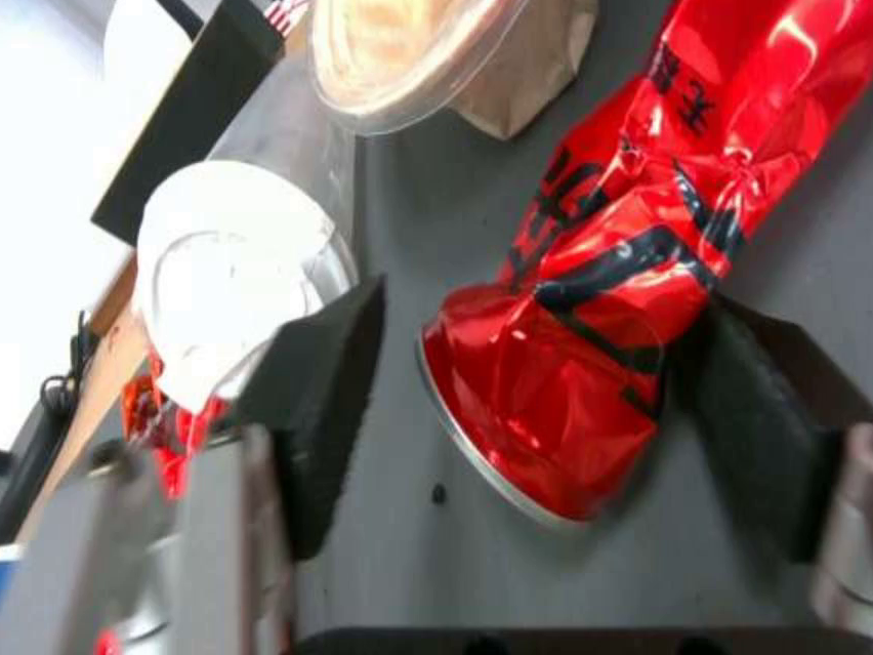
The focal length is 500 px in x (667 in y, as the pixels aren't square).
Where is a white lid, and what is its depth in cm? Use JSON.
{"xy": [232, 238], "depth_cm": 19.3}
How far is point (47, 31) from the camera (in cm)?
60.3
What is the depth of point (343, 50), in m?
0.21
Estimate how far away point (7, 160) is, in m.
0.54
